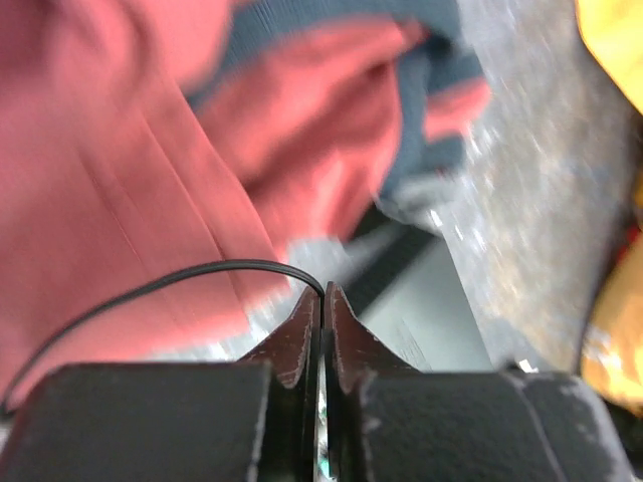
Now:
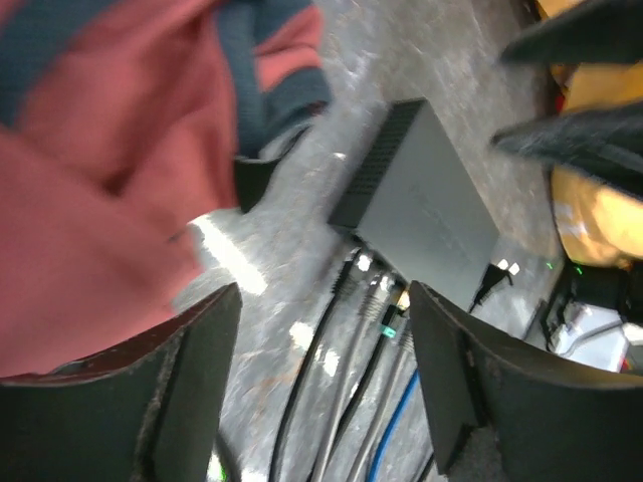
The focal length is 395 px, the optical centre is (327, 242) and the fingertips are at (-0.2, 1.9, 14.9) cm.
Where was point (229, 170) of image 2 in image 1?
[360, 207]
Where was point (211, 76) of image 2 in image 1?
[384, 118]
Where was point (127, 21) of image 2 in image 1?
[329, 42]
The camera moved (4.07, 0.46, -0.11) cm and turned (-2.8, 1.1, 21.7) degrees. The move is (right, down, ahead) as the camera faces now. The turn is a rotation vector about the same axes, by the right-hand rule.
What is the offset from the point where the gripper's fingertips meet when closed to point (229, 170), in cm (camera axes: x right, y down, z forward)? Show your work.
In image 1: (360, 207)
Lens distortion: small
With the camera's turn undone = (360, 207) rotated by (2.8, -1.1, -21.7) degrees = (334, 180)
Disparity in x = 334 − 229 = 105 px
Pixels from centre = 334 − 327 = 7 px
Depth = (focal length × move right − pixels from centre × move ahead) / disparity = (395 × 4.07 − 7 × (-0.11)) / 105 = (1607.65 − (-0.77)) / 105 = 1608.42 / 105 = 15.3 cm
Right of the camera = (x − centre x) × depth / focal length = (229 − 327) × 15.3 / 395 = -3.8 cm
Down from the camera = (y − centre y) × depth / focal length = (170 − 242) × 15.3 / 395 = -2.8 cm
From the fingertips = (right, down, depth) − fingertips = (-3.8, -2.8, 15.3) − (-0.2, 1.9, 14.9) = (-3.6, -4.7, 0.4) cm
If I closed now, would that point be between the fingertips? no
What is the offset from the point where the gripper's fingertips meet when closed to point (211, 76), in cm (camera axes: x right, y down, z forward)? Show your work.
In image 1: (384, 118)
Lens distortion: small
With the camera's turn undone = (384, 118) rotated by (2.8, -1.1, -21.7) degrees = (323, 86)
Disparity in x = 323 − 211 = 112 px
Pixels from centre = 323 − 327 = -4 px
Depth = (focal length × move right − pixels from centre × move ahead) / disparity = (395 × 4.07 − (-4) × (-0.11)) / 112 = (1607.65 − 0.44) / 112 = 1607.21 / 112 = 14.4 cm
Right of the camera = (x − centre x) × depth / focal length = (211 − 327) × 14.4 / 395 = -4.2 cm
Down from the camera = (y − centre y) × depth / focal length = (76 − 242) × 14.4 / 395 = -6.1 cm
From the fingertips = (right, down, depth) − fingertips = (-4.2, -6.1, 14.4) − (-0.2, 1.9, 14.9) = (-4.0, -8.0, -0.5) cm
If I closed now, would that point be between the fingertips? no
